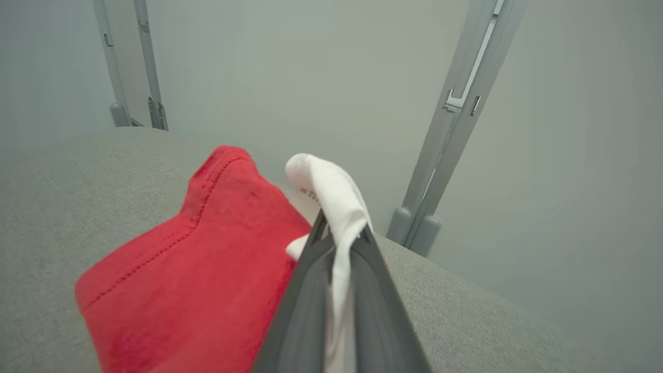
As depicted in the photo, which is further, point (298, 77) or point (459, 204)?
point (298, 77)

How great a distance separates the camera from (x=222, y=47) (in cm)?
70.1

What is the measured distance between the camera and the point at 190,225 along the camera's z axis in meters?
0.14

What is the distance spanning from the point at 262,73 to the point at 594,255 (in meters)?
0.79

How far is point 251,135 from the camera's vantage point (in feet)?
2.52

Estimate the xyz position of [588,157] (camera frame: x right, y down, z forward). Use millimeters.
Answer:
(403, -43, 385)

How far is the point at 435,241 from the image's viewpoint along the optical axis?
0.59m

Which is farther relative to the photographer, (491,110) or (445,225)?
(445,225)

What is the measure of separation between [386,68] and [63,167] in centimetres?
52.8

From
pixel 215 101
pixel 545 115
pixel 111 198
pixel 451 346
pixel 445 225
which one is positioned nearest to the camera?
pixel 451 346

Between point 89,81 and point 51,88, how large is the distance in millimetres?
102

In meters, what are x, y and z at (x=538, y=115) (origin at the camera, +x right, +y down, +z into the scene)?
(0.334, -0.113, 0.402)

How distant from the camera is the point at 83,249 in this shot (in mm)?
212

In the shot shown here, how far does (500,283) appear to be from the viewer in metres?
0.53

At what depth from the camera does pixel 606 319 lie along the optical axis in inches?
17.39

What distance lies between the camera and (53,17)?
64.9cm

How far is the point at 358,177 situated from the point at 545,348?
1.486 ft

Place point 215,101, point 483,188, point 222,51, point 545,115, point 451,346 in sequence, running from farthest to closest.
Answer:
point 215,101, point 222,51, point 483,188, point 545,115, point 451,346

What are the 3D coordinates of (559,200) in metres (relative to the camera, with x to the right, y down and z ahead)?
(0.390, 0.027, 0.426)

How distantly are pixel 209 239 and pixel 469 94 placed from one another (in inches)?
18.64

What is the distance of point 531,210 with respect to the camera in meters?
0.46

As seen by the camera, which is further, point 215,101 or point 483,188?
point 215,101
